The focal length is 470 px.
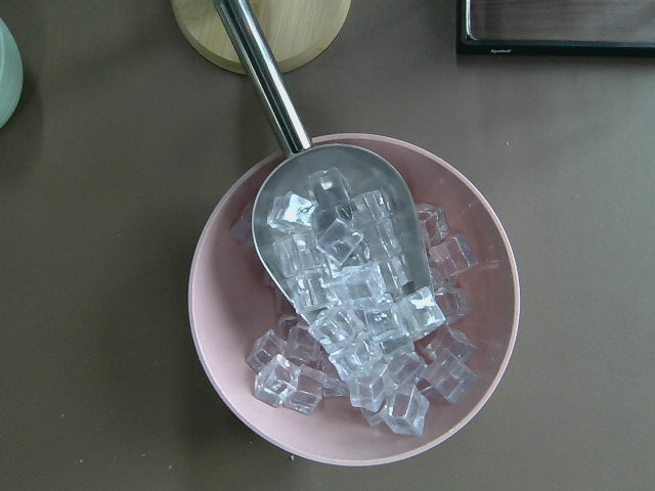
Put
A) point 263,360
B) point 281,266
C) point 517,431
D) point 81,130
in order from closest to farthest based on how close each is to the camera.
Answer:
1. point 281,266
2. point 263,360
3. point 517,431
4. point 81,130

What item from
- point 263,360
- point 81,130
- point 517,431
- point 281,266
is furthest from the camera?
point 81,130

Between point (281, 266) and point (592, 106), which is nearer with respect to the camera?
point (281, 266)

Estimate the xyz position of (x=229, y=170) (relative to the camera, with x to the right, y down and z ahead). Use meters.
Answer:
(-0.081, -0.061, 0.389)

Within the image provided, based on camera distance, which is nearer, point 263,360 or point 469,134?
point 263,360

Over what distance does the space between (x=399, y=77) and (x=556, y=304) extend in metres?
0.22

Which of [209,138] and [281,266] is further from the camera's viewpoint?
[209,138]

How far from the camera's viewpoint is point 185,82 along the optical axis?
1.293 ft

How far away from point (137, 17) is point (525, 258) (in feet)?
1.24

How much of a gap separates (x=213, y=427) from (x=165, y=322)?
92 mm

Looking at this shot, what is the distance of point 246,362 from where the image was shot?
0.33 m

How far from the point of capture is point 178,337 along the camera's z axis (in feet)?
1.26

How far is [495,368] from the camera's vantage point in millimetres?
281

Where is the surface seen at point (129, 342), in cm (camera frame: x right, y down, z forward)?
(-16.2, 8.0, 38.4)

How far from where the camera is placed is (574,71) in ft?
1.26

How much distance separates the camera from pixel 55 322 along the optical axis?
0.39 metres

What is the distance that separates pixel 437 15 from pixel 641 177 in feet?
0.69

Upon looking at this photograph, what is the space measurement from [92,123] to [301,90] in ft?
0.58

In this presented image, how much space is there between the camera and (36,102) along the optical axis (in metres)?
0.40

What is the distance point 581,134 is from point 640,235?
0.09 metres

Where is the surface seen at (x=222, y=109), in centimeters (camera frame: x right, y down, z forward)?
(-8.8, -11.1, 39.2)

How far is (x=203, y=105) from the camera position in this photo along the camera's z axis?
1.288 feet

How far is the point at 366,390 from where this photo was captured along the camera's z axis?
30.0cm
